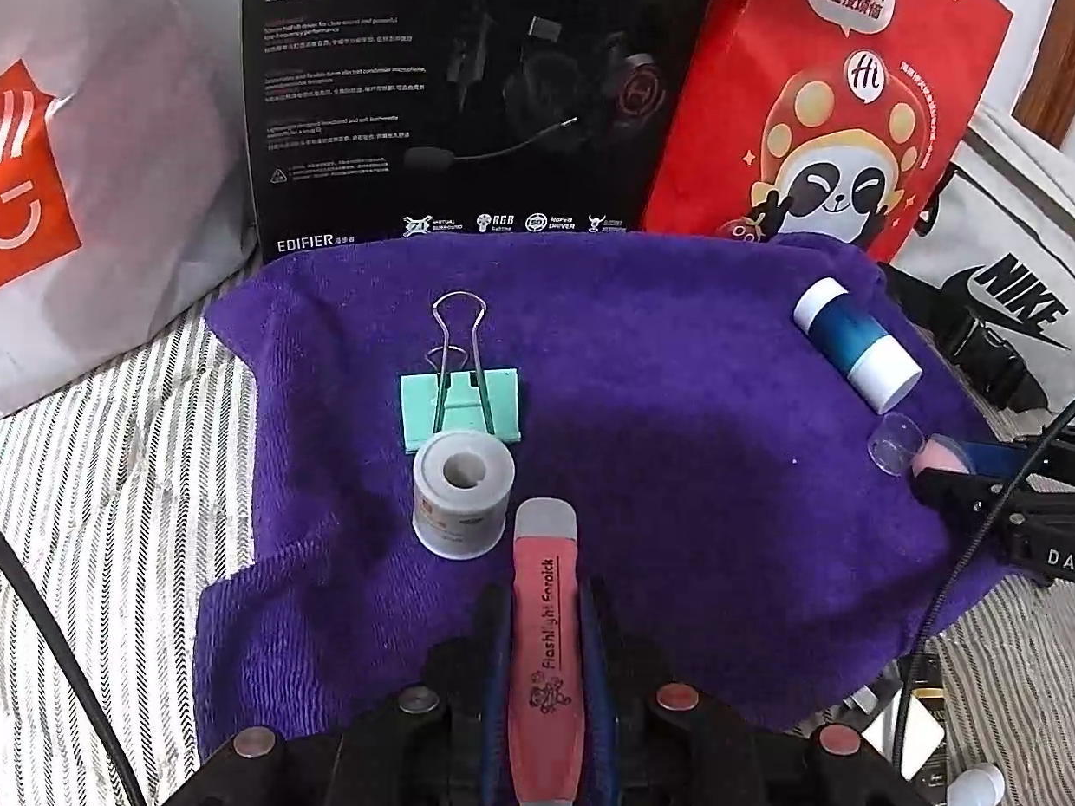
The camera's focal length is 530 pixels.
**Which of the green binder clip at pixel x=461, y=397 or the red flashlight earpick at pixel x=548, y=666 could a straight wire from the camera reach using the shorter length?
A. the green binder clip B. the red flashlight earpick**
B. the red flashlight earpick

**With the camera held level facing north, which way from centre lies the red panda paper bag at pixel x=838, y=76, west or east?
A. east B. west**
A. east

